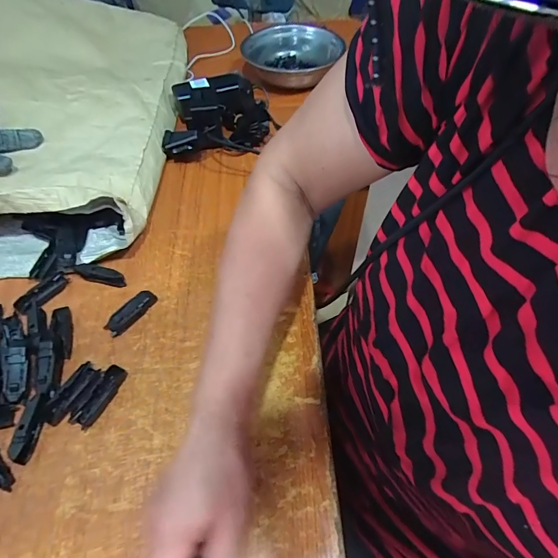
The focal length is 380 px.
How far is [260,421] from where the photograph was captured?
0.385m

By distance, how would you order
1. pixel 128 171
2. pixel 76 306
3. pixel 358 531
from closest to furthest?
pixel 358 531
pixel 76 306
pixel 128 171

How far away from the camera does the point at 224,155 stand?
2.071 feet

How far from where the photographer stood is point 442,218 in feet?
0.796

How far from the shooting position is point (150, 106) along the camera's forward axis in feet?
2.134

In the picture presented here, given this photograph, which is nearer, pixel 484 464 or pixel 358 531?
pixel 484 464

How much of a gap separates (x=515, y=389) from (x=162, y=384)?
1.079ft

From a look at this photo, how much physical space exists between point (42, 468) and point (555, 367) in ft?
1.413

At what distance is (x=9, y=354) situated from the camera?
40.4 cm

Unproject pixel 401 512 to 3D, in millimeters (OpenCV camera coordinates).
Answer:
(124, 238, 389)

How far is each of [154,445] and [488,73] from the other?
15.71 inches

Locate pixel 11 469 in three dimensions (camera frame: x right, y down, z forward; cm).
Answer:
(-25.4, 18.1, 36.4)

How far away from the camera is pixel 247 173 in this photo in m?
0.612

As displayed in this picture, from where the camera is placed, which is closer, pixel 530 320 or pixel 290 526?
pixel 530 320

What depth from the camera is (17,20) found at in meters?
0.790

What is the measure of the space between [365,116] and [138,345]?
13.46 inches

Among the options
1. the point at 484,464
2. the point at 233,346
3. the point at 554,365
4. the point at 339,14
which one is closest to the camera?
the point at 554,365

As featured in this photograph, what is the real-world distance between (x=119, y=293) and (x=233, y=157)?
28.8 centimetres

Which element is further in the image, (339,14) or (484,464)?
(339,14)

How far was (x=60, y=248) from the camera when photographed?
0.504 meters

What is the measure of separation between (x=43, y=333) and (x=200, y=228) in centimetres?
23.4

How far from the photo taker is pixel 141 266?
509 mm

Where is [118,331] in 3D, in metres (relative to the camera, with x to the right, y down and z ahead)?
(-0.187, 0.062, 0.447)
